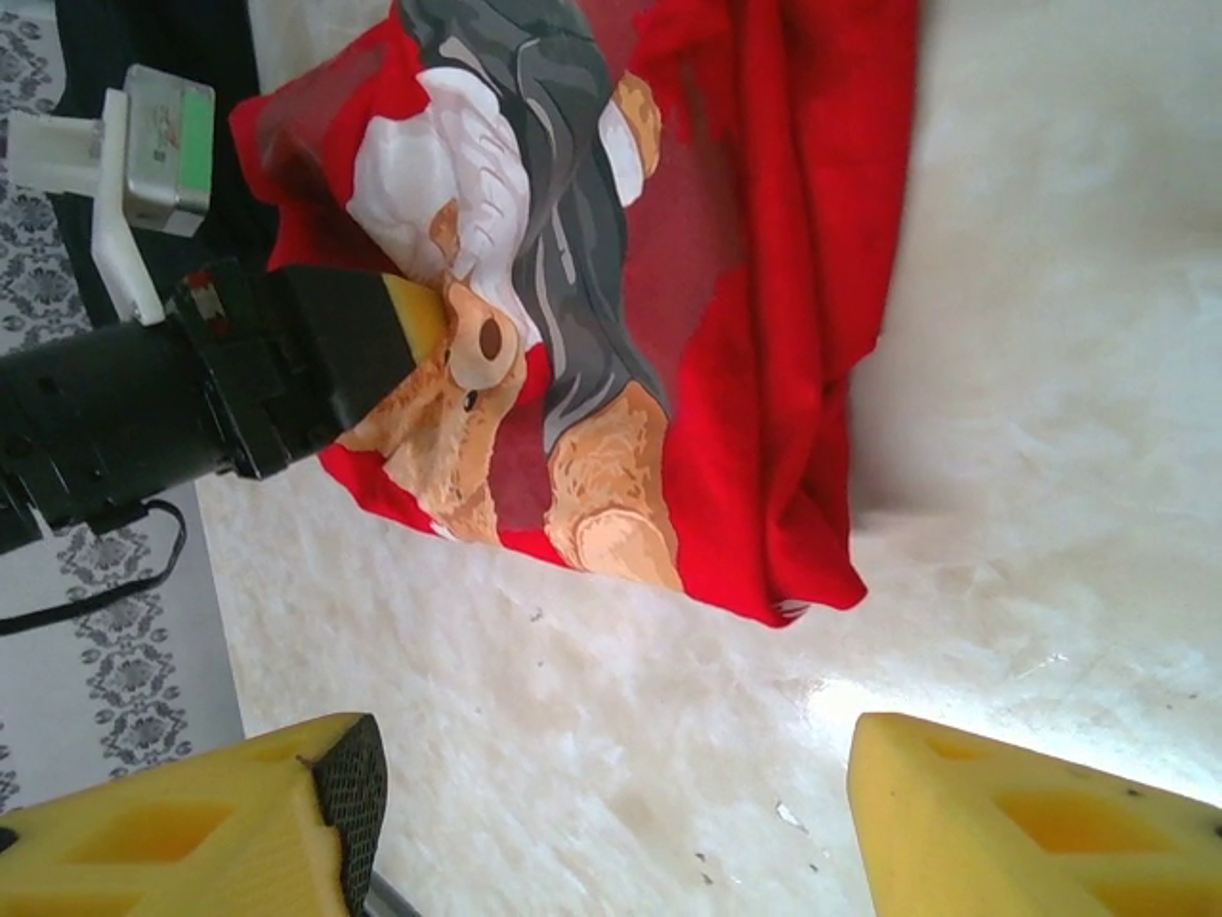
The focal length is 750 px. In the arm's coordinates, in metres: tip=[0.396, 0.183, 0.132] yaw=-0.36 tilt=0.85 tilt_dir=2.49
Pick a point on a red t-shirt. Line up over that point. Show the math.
Red t-shirt: at (762, 287)
Where the gripper would land: (997, 536)
Gap right in the image ≈ -0.045 m
Gap up in the image ≈ 0.056 m
Image right, in the arm's axes = (cos(yaw), sin(yaw)) = (cos(-0.36), sin(-0.36)) = (0.936, -0.352)
Image up, in the arm's axes = (-sin(yaw), cos(yaw)) = (0.352, 0.936)
Move = gap right · image right + gap up · image up = -0.045 · (0.936, -0.352) + 0.056 · (0.352, 0.936) = (-0.022, 0.068) m
New position = tip + move = (0.396, 0.183) + (-0.022, 0.068) = (0.374, 0.251) m
Distance to move = √((-0.022)² + 0.068²) = 0.071 m
Lined up already (within 0.02 m)? 0.071 ≥ 0.02, so no
